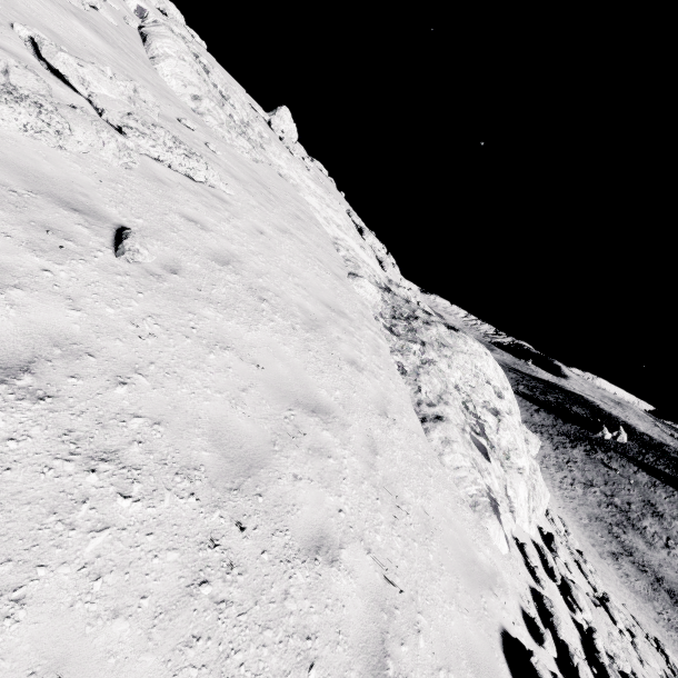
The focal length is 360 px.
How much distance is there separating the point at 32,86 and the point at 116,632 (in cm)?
765

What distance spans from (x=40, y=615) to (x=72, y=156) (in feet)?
20.4

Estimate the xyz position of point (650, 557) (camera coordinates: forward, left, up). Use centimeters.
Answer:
(3532, -3133, -2196)

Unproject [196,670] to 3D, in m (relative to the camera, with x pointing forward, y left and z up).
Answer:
(2.38, 0.97, -2.25)

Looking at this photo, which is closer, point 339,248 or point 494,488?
point 494,488

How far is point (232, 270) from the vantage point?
6697 mm

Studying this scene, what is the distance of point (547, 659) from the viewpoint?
240 inches

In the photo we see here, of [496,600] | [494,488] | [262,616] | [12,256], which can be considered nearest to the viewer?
[262,616]

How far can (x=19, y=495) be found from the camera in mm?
2394

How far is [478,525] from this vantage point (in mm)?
7333

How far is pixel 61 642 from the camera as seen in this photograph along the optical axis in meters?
2.06

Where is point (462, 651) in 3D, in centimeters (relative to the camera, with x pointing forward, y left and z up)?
(447, -158, -398)

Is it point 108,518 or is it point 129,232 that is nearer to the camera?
point 108,518

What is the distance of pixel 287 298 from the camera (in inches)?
297

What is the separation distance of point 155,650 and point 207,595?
47cm

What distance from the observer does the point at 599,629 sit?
32.3 feet

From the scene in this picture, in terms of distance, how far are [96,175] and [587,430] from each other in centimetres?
7798

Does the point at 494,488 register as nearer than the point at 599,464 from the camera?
Yes

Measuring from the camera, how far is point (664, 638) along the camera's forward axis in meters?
22.0

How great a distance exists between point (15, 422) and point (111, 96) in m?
7.70

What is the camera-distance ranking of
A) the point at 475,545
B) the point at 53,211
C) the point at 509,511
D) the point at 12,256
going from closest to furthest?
the point at 12,256
the point at 53,211
the point at 475,545
the point at 509,511

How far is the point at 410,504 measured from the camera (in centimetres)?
577

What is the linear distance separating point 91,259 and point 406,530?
559 cm
